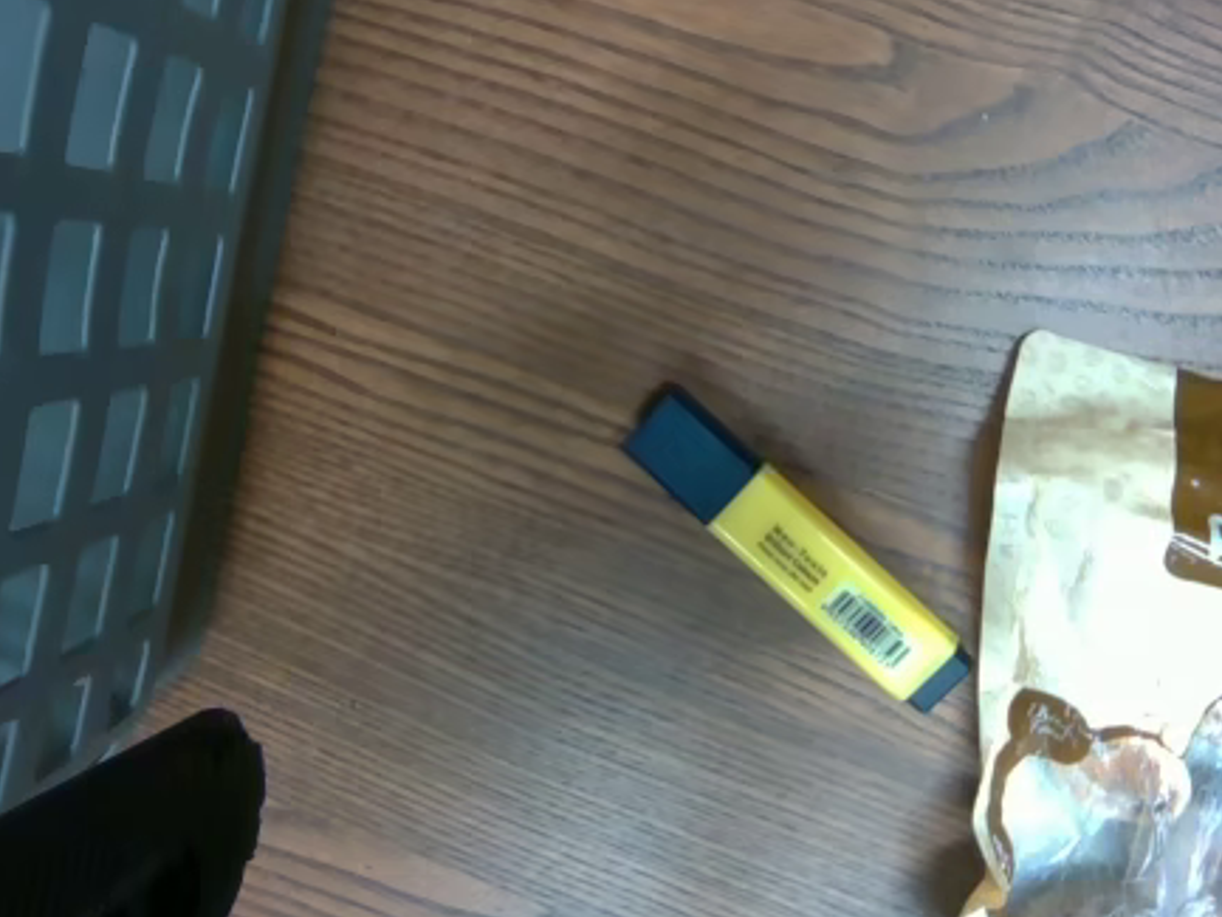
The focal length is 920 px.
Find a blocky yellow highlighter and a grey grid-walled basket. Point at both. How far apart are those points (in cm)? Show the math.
Blocky yellow highlighter: pixel (701, 464), depth ≈ 25.1 cm
Grey grid-walled basket: pixel (74, 69), depth ≈ 15.7 cm
Difference across the image ≈ 12.5 cm
Depth difference = 25.1 - 15.7 = 9.4 cm
Straight-line distance = sqrt(difference across the image^2 + depth difference^2) = sqrt(12.5^2 + 9.4^2) = 15.6 cm
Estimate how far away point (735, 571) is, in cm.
27.2
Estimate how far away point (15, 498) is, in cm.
17.3
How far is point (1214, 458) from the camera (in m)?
0.24
